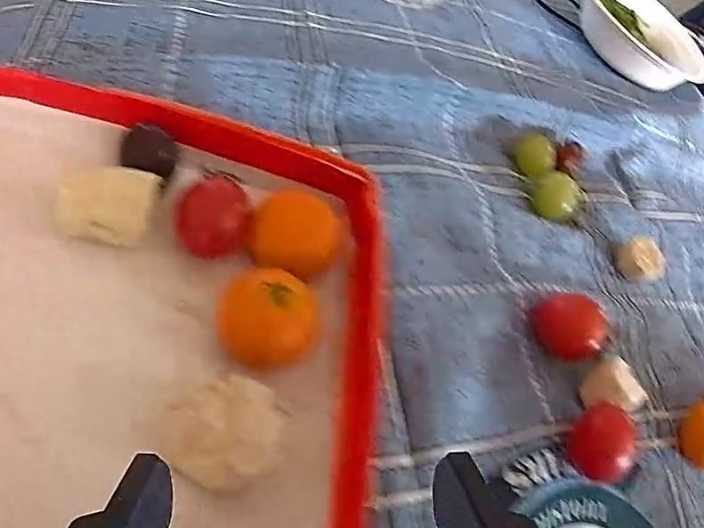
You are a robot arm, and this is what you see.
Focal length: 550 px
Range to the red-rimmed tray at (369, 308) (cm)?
roughly 19.8 centimetres

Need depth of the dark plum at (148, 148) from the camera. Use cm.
roughly 20.4 centimetres

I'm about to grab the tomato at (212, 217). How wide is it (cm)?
roughly 2.8 centimetres

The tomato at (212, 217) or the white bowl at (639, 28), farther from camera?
the white bowl

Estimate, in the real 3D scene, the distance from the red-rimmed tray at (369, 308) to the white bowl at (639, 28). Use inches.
roughly 16.9 inches

